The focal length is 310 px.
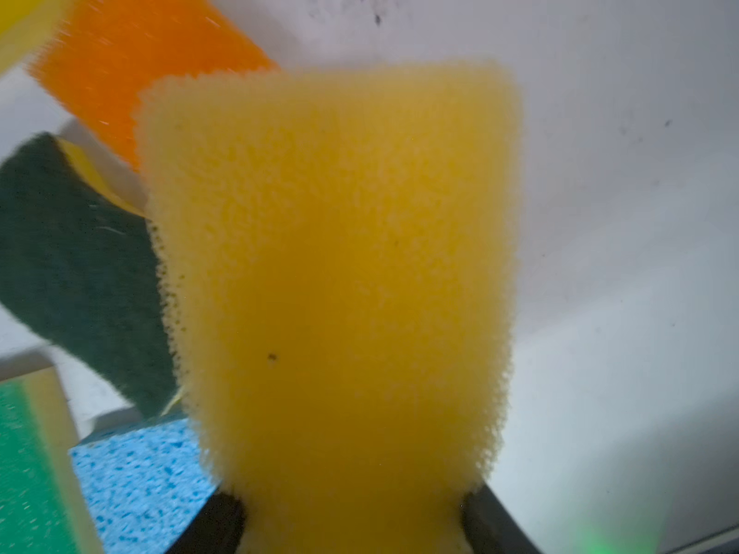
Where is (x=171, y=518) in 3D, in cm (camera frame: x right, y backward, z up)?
(-9.6, -14.6, -10.9)

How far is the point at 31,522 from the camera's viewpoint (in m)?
0.14

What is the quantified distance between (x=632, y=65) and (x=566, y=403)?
0.456 feet

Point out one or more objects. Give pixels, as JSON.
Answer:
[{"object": "yellow sponge", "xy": [332, 268]}]

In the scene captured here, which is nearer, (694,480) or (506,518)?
(506,518)

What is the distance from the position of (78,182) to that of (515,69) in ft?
0.62

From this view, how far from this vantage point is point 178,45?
11.6 centimetres

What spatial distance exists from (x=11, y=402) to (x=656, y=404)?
0.30 metres

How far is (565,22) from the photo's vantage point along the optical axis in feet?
0.43

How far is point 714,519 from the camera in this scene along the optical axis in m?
0.15

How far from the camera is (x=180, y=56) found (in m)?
0.12

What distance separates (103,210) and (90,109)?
1.56 inches

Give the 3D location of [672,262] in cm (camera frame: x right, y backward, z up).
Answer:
(13.1, -14.2, 0.6)

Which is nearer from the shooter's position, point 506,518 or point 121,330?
point 506,518

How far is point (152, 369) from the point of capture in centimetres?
12.6

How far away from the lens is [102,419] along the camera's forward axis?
0.511ft

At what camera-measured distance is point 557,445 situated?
0.15 metres

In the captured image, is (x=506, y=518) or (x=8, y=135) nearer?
(x=506, y=518)
